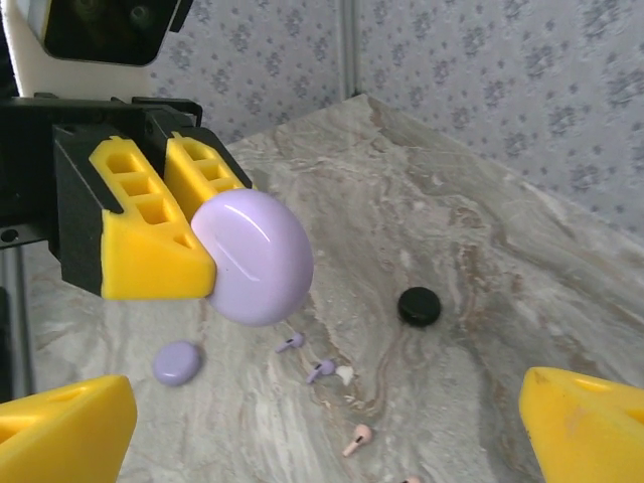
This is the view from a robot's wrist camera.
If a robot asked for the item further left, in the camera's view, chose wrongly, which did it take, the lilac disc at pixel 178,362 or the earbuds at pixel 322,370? the earbuds
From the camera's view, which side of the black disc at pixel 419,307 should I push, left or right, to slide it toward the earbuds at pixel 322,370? right
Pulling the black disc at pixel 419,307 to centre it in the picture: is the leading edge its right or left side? left
